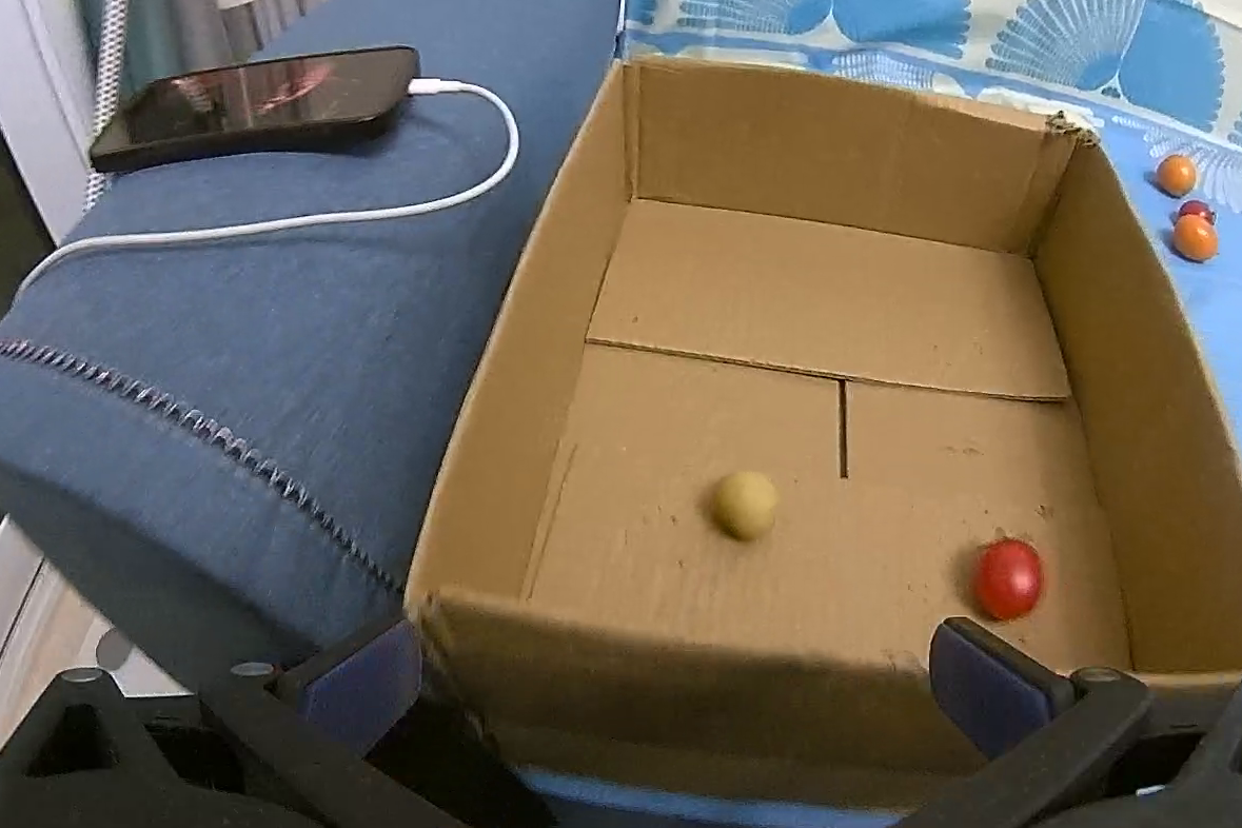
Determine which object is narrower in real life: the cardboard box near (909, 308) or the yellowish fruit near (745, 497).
The yellowish fruit
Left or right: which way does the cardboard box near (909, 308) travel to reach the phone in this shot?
Left
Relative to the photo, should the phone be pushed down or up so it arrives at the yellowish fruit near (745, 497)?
Down
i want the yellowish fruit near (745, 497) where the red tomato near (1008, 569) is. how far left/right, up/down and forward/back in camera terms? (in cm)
10.8 centimeters to the right, then 2.9 centimeters down, then 2.7 centimeters back
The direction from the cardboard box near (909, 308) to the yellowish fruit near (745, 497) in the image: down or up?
Down
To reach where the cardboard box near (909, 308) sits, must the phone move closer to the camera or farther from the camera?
Farther
